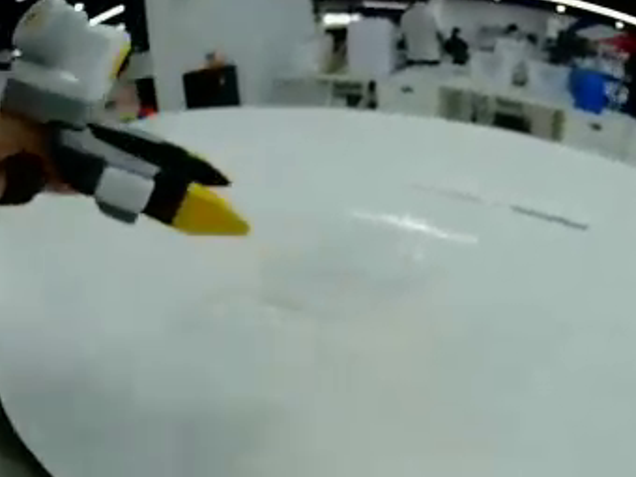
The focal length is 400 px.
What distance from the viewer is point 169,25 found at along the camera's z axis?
2499 mm

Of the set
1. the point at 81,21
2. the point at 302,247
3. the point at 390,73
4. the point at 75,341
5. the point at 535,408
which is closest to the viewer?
the point at 81,21

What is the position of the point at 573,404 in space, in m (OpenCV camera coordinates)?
(0.191, 0.115, 0.230)

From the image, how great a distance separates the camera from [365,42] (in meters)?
2.28

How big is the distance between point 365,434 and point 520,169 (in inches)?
26.08

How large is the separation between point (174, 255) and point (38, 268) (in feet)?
0.71

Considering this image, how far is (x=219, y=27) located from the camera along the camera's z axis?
245.4cm

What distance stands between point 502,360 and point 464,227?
234mm

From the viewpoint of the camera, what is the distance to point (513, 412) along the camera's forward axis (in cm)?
23.2

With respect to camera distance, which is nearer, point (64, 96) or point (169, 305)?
point (64, 96)

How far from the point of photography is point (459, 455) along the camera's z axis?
207mm

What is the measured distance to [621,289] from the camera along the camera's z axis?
353mm

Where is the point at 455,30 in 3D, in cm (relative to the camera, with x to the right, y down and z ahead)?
(177.9, -282.0, 451.5)

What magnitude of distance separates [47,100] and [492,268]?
0.42 m

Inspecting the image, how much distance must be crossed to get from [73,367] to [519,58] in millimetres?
2646

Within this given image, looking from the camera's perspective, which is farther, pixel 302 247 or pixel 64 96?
pixel 302 247

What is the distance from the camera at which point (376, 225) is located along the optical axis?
48.7cm

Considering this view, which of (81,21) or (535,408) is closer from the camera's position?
(81,21)

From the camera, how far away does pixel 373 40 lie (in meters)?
2.26

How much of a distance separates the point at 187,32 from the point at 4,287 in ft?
8.76

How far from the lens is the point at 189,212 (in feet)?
0.84

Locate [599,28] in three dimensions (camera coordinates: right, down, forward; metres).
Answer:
(4.017, -3.278, 4.088)

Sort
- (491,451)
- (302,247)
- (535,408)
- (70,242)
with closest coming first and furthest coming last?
1. (491,451)
2. (535,408)
3. (302,247)
4. (70,242)
